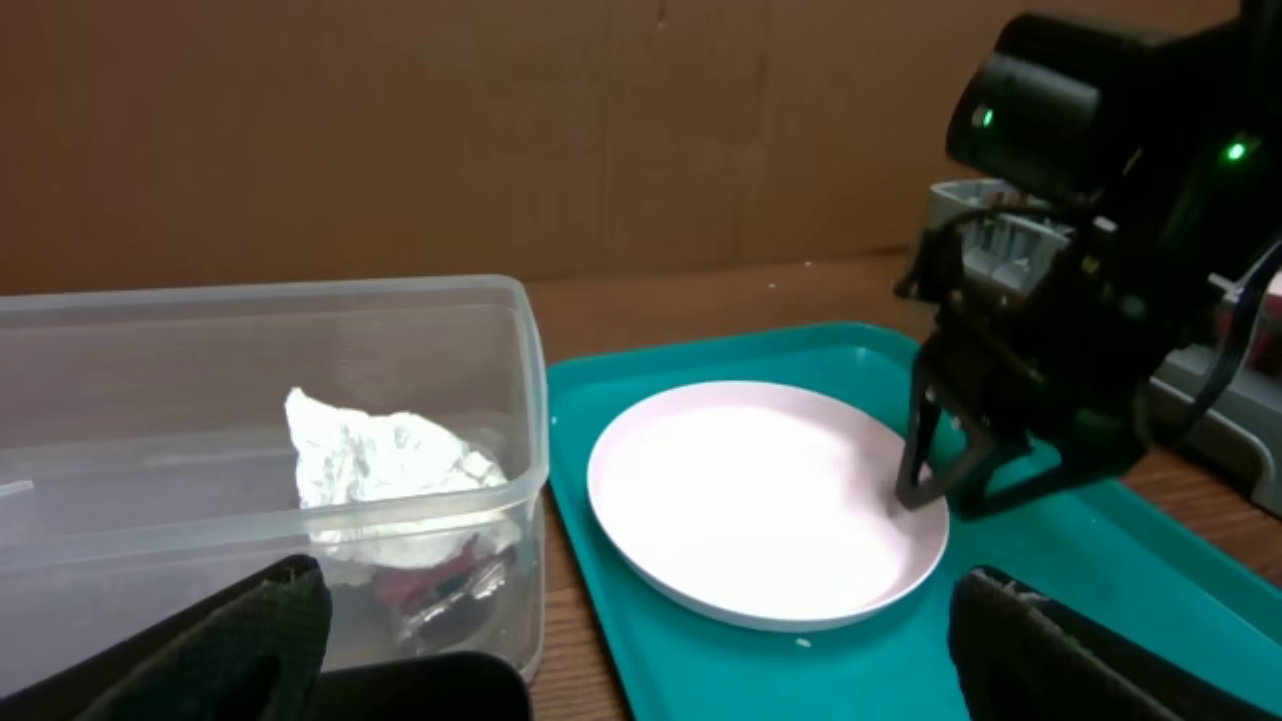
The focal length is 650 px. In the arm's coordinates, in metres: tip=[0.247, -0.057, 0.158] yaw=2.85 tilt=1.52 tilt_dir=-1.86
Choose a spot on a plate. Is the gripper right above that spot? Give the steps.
Plate: at (754, 519)
Going straight down, the gripper lands: below the picture
Gap right in the picture: about 0.066 m
Gap up in the picture: about 0.193 m
Picture right, in the arm's axes = (cos(yaw), sin(yaw)) = (cos(2.85), sin(2.85)) = (-0.958, 0.287)
Picture up, in the arm's axes = (-sin(yaw), cos(yaw)) = (-0.287, -0.958)
Move = gap right * picture right + gap up * picture up = 0.066 * (-0.958, 0.287) + 0.193 * (-0.287, -0.958) = (-0.119, -0.166) m
Goal = tip + move = (0.247, -0.057) + (-0.119, -0.166) = (0.128, -0.223) m
Length of the move = sqrt((-0.119)^2 + (-0.166)^2) = 0.204 m
Lined up (within 0.02 m)? 0.204 >= 0.02, so no
